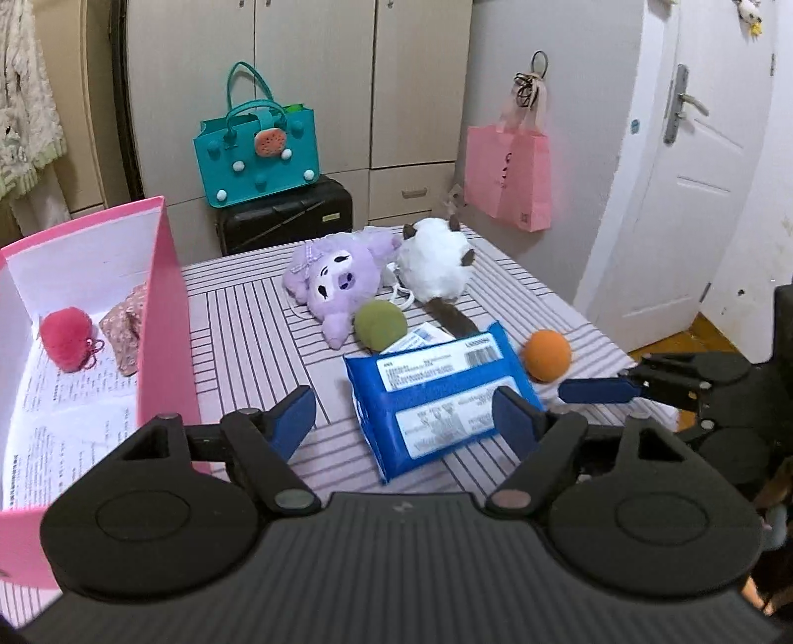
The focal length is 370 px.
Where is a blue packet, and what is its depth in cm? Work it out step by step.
Location: (422, 403)
Edges: (420, 348), (463, 445)
Apparent size = √((463 - 420)² + (445 - 348)²) = 106 px
True size ≈ 7.1 cm
Distance = focal length × true size / apparent size = 370 × 7.1 / 106 = 24.8 cm
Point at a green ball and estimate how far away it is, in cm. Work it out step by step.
Location: (381, 323)
Edges: (358, 337), (399, 309)
Apparent size = √((399 - 358)² + (337 - 309)²) = 50 px
True size ≈ 4.0 cm
Distance = focal length × true size / apparent size = 370 × 4.0 / 50 = 29.6 cm
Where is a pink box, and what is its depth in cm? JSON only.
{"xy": [86, 262], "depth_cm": 26.2}
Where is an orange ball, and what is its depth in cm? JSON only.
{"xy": [546, 356], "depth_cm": 27.5}
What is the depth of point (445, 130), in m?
1.186
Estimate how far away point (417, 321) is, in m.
0.341
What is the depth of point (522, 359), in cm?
29.1
